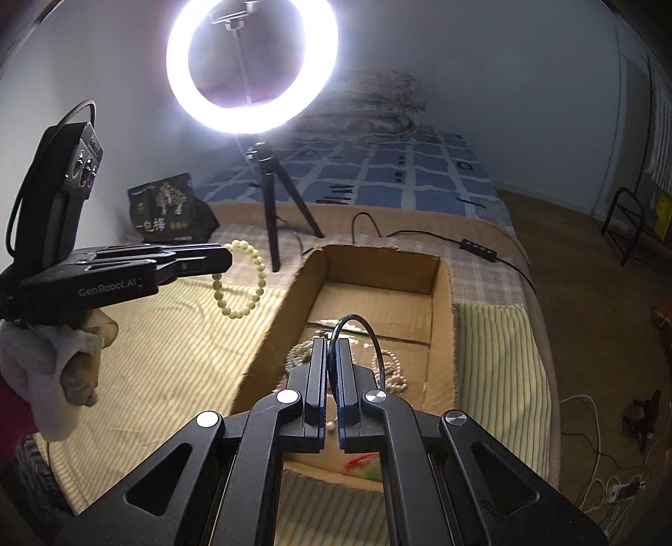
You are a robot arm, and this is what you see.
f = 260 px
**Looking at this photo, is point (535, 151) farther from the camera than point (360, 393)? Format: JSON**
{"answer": true}

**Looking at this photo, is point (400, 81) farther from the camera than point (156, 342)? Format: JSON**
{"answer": true}

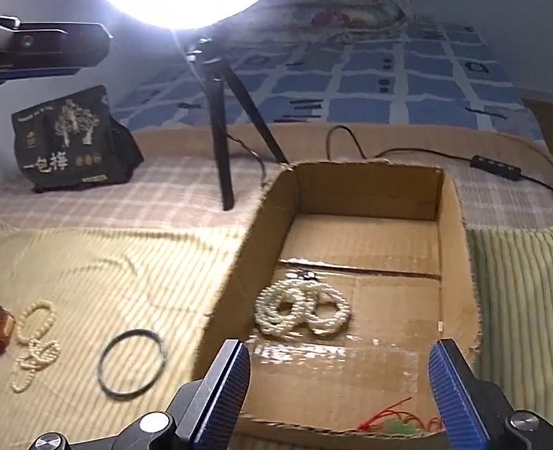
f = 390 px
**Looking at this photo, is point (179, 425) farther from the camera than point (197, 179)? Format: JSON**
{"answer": false}

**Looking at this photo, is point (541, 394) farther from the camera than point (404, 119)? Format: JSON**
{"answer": false}

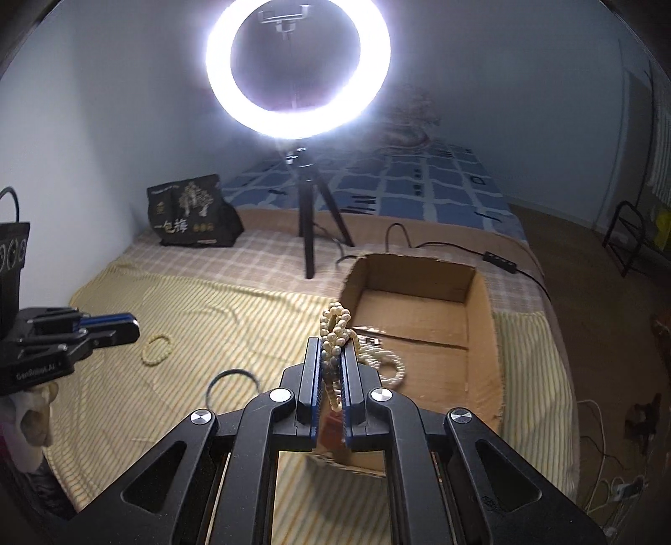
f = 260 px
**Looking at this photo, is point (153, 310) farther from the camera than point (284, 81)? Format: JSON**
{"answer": true}

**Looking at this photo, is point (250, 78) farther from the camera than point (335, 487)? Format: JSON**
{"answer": true}

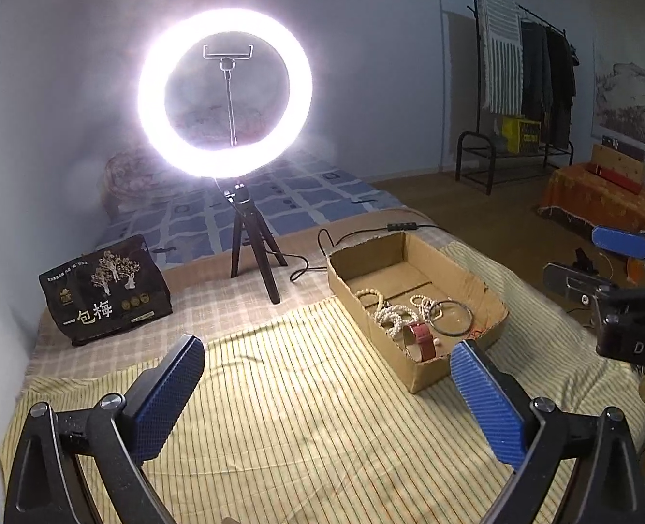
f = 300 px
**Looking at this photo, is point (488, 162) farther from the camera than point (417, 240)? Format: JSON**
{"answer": true}

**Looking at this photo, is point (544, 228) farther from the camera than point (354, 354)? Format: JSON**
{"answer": true}

